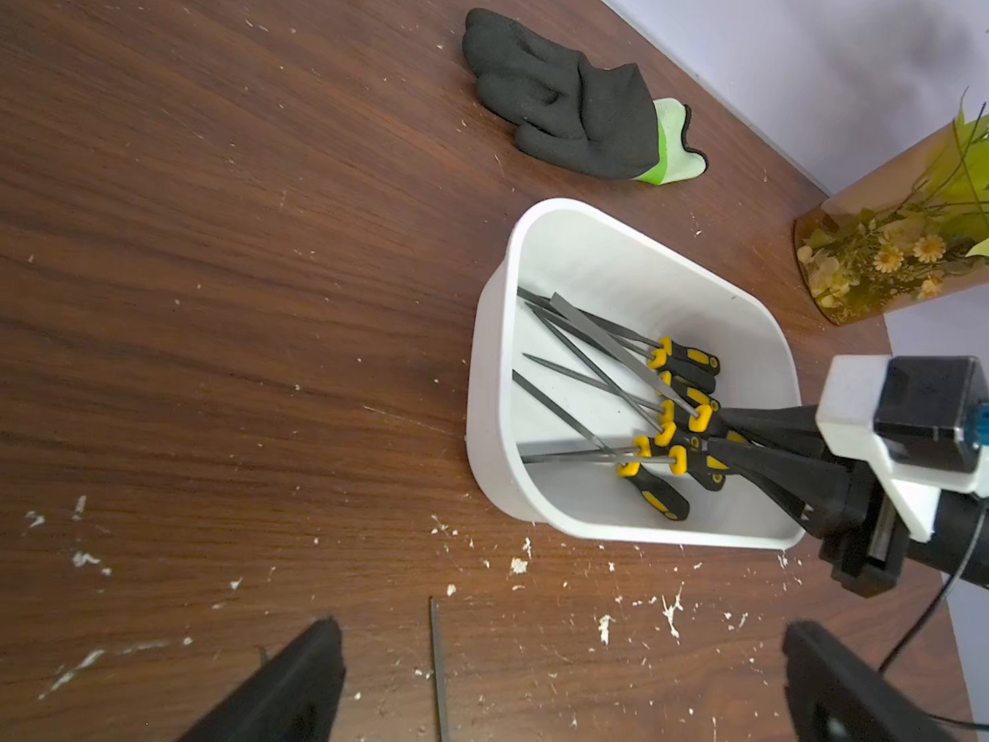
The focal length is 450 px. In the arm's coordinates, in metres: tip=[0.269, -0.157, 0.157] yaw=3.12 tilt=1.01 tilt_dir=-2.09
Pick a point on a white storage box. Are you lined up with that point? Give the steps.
White storage box: at (577, 253)
Spot straight below the gripper: (367, 594)
Gap right in the image ≈ 0.084 m
Gap up in the image ≈ 0.175 m
Image right, in the arm's axes = (cos(yaw), sin(yaw)) = (cos(3.12), sin(3.12)) = (-1.000, 0.022)
Image up, in the arm's axes = (-sin(yaw), cos(yaw)) = (-0.022, -1.000)
Move = gap right × image right + gap up × image up = 0.084 × (-1.000, 0.022) + 0.175 × (-0.022, -1.000) = (-0.088, -0.173) m
New position = tip + move = (0.269, -0.157) + (-0.088, -0.173) = (0.181, -0.330) m
Distance to move = √((-0.088)² + (-0.173)²) = 0.194 m
Lined up (within 0.02 m)? 0.194 ≥ 0.02, so no
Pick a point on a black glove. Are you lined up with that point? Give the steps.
Black glove: at (581, 110)
Spot straight below the gripper: (367, 594)
Gap right in the image ≈ 0.104 m
Gap up in the image ≈ 0.315 m
Image right, in the arm's axes = (cos(yaw), sin(yaw)) = (cos(3.12), sin(3.12)) = (-1.000, 0.022)
Image up, in the arm's axes = (-sin(yaw), cos(yaw)) = (-0.022, -1.000)
Move = gap right × image right + gap up × image up = 0.104 × (-1.000, 0.022) + 0.315 × (-0.022, -1.000) = (-0.111, -0.313) m
New position = tip + move = (0.269, -0.157) + (-0.111, -0.313) = (0.158, -0.470) m
Distance to move = √((-0.111)² + (-0.313)²) = 0.332 m
Lined up (within 0.02 m)? 0.332 ≥ 0.02, so no
